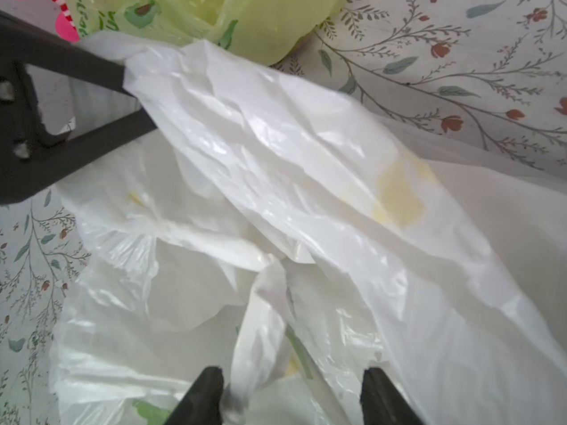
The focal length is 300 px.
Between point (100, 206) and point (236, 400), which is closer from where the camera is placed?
point (236, 400)

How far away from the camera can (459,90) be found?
0.24 metres

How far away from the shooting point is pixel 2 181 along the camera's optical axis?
113mm

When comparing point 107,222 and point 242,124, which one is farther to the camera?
point 107,222

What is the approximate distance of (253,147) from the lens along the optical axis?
116mm

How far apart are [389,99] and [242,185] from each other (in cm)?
20.0

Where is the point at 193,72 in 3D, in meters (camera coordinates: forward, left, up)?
(0.129, 0.038, 0.055)

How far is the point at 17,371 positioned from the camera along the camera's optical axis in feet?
1.01

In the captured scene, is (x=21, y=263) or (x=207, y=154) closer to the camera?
(x=207, y=154)

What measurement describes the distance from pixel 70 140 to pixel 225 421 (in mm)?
119

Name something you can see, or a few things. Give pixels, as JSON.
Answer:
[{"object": "white bag", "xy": [331, 162]}]

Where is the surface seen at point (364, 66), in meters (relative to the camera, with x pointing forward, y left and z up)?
(0.288, -0.078, 0.131)

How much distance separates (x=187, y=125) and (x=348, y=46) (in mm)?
244

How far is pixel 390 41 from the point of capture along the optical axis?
287 millimetres

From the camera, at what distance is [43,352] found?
0.997 ft

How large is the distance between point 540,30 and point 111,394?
1.261 feet

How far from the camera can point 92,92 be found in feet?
0.43

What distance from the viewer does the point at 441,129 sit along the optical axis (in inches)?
9.26
